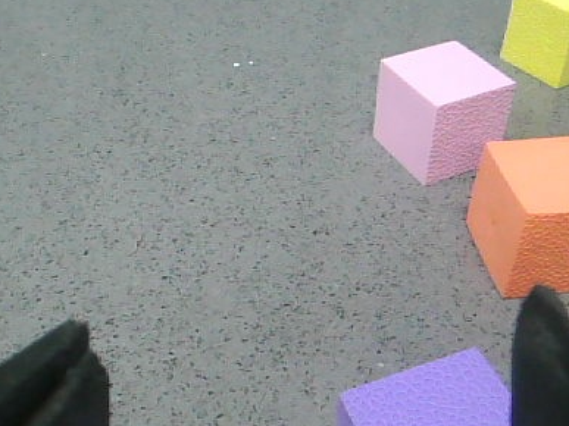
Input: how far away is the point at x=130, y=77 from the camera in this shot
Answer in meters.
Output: 0.554 m
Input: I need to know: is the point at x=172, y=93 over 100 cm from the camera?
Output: nope
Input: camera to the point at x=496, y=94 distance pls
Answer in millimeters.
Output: 430 mm
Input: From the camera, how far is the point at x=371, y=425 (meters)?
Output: 0.253 m
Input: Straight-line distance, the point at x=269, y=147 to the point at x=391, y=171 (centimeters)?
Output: 8.4 cm
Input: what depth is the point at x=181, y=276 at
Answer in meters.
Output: 0.393 m
